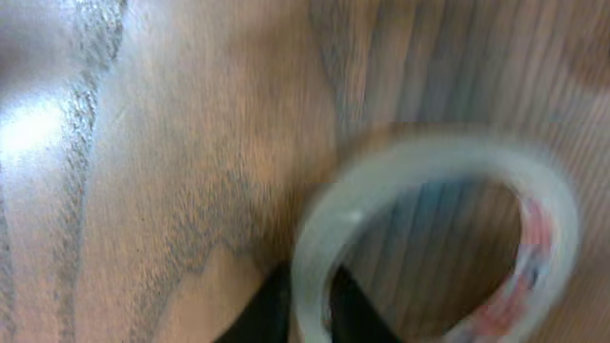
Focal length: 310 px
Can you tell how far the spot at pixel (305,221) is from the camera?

9 cm.

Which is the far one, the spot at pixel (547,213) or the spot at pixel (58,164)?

The spot at pixel (547,213).

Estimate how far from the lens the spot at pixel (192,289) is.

9 cm.

